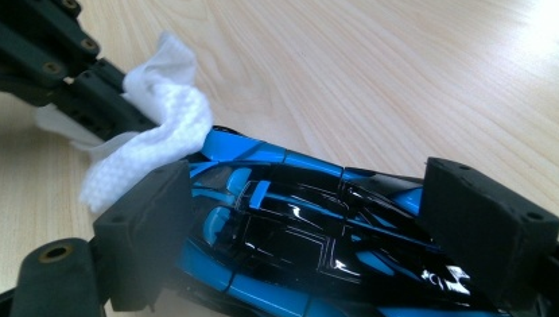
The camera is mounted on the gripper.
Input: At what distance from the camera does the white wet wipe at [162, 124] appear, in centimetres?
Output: 11.6cm
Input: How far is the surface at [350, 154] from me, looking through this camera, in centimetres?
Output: 15.5cm
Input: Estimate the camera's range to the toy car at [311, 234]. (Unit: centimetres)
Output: 9.5cm
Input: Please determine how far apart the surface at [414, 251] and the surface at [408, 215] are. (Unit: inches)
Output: 0.5in
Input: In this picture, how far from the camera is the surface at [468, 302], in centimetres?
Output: 7.6cm
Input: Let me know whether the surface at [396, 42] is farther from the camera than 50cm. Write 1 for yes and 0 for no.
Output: 0
